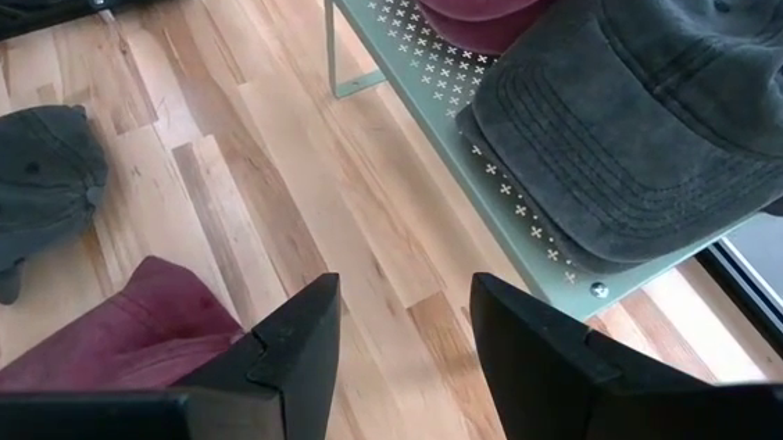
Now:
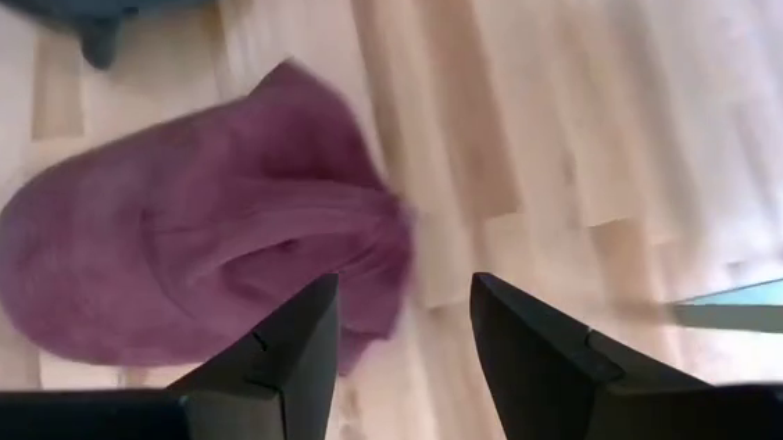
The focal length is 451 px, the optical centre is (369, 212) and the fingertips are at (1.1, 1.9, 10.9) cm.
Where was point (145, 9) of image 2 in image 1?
[33, 254]
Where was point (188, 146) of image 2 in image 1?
[71, 342]
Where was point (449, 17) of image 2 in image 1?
[265, 191]
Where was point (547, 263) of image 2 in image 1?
[378, 346]
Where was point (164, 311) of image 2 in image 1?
out of view
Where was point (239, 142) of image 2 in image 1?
[110, 328]
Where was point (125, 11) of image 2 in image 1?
[16, 262]
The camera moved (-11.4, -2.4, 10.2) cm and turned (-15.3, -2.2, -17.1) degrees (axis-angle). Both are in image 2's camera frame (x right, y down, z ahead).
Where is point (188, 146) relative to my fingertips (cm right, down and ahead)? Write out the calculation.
Same point in image 1: (71, 342)
Lens distortion: small
Corrected for the turn = (71, 342) rotated by (15.3, 2.2, 17.1) degrees = (93, 132)
Disparity in x = 93 - 188 = -95 px
Pixels from centre = 93 - 369 = -276 px
Depth = (focal length * move right - pixels from centre * move ahead) / disparity = (451 * (-11.4) - (-276) * 10.2) / (-95) = (-5141.4 - (-2815.2)) / (-95) = -2326.2 / (-95) = 24.5 cm
Right of the camera = (x - centre x) * depth / focal length = (188 - 369) * 24.5 / 451 = -9.8 cm
Down from the camera = (y - centre y) * depth / focal length = (146 - 212) * 24.5 / 451 = -3.6 cm
From the fingertips = (right, down, depth) - fingertips = (-9.8, -3.6, 24.5) - (1.1, 1.9, 10.9) = (-10.9, -5.5, 13.6) cm
Between the fingers? no
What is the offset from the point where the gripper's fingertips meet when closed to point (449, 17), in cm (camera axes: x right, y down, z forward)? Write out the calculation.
Same point in image 1: (265, 191)
Lens distortion: small
Corrected for the turn = (265, 191) rotated by (15.3, 2.2, 17.1) degrees = (307, 39)
Disparity in x = 307 - 449 = -142 px
Pixels from centre = 307 - 369 = -62 px
Depth = (focal length * move right - pixels from centre * move ahead) / disparity = (451 * (-11.4) - (-62) * 10.2) / (-142) = (-5141.4 - (-632.4)) / (-142) = -4509 / (-142) = 31.8 cm
Right of the camera: about 5.6 cm
Down from the camera: about -13.9 cm
From the fingertips = (right, down, depth) - fingertips = (5.6, -13.9, 31.8) - (1.1, 1.9, 10.9) = (4.5, -15.8, 20.9) cm
Between the fingers? no
